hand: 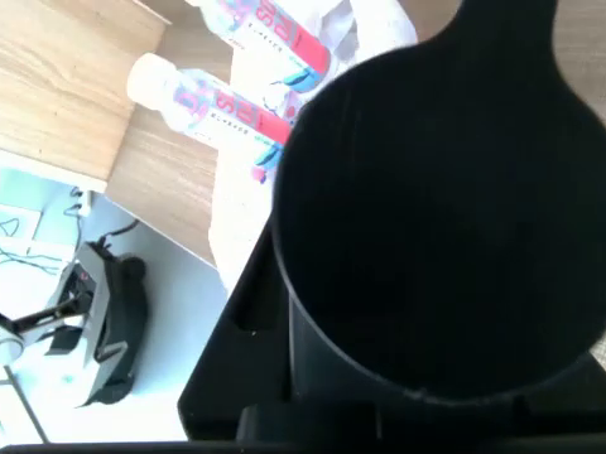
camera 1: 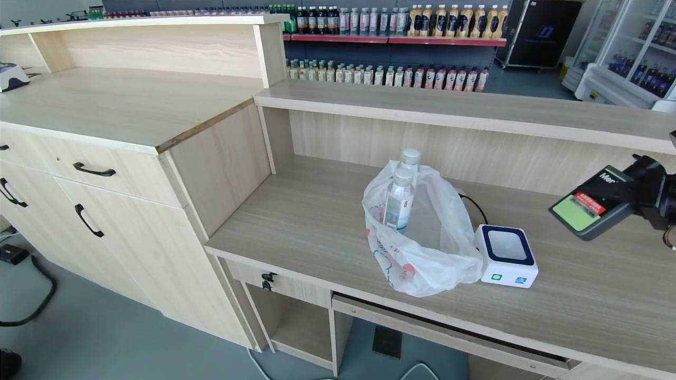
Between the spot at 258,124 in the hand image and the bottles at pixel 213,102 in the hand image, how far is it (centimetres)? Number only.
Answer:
4.9
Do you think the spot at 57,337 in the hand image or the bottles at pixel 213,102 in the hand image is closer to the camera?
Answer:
bottles at pixel 213,102 in the hand image
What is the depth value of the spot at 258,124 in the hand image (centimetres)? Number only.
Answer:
38.2
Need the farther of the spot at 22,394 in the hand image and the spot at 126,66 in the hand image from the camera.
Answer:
spot at 22,394 in the hand image
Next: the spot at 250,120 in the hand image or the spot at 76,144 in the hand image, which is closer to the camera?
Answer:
spot at 250,120 in the hand image
